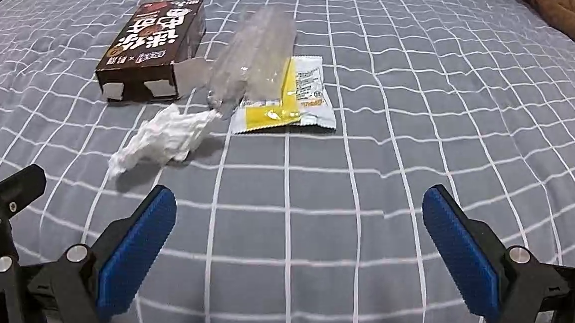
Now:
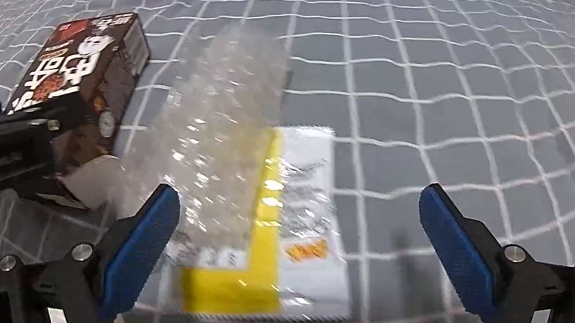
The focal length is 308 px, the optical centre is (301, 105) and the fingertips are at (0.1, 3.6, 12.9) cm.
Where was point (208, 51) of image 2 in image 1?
[255, 17]
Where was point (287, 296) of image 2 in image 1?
[305, 115]
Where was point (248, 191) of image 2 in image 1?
[278, 81]
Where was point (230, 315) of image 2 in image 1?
[273, 125]
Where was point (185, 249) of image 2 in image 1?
[247, 103]
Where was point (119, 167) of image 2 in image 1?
[207, 66]
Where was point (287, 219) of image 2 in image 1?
[300, 92]
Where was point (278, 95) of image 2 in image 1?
[291, 44]
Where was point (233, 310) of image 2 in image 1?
[274, 123]
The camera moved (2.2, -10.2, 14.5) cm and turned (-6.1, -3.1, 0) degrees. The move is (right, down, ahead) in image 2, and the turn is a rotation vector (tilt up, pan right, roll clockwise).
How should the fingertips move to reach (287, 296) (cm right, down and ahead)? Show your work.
In image 1: (305, 115)
Lens distortion: too large to triangulate
Depth by eye ≈ 11.6 cm
Right of the camera ≈ -0.6 cm
Down from the camera ≈ 8.4 cm
Offset = (right, down, depth) - fingertips = (-0.6, 8.4, 11.6) - (0.1, 3.6, 12.9) = (-0.7, 4.8, -1.3) cm
Between the fingers? no
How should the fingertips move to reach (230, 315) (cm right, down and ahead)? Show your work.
In image 1: (273, 125)
Lens distortion: too large to triangulate
Depth by eye ≈ 11.1 cm
Right of the camera ≈ -3.2 cm
Down from the camera ≈ 9.3 cm
Offset = (right, down, depth) - fingertips = (-3.2, 9.3, 11.1) - (0.1, 3.6, 12.9) = (-3.3, 5.7, -1.8) cm
Between the fingers? no
